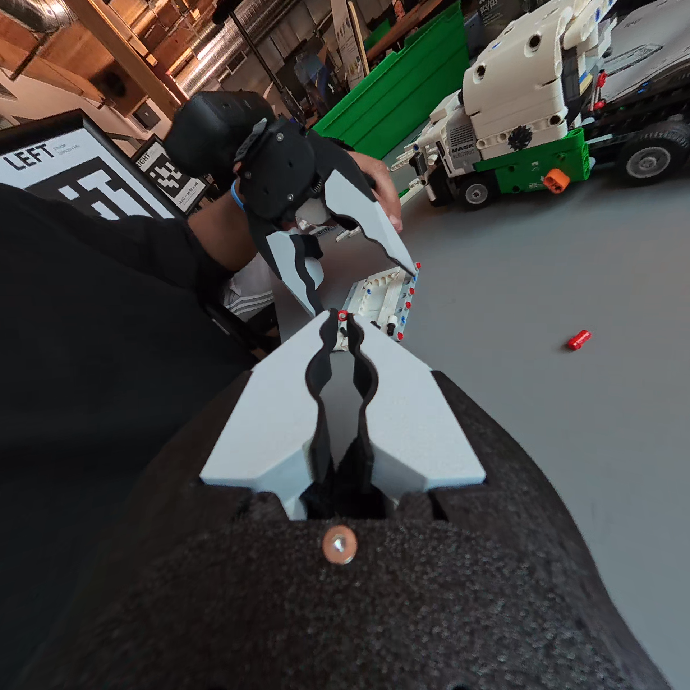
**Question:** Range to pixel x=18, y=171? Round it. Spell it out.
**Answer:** forty-four centimetres

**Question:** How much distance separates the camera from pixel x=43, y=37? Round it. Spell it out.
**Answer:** three hundred four centimetres

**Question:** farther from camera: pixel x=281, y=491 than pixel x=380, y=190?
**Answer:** no

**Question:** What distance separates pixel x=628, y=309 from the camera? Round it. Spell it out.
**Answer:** fourteen centimetres

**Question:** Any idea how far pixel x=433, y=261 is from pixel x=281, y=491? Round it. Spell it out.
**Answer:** twenty-four centimetres

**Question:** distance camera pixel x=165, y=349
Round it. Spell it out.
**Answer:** twenty-nine centimetres

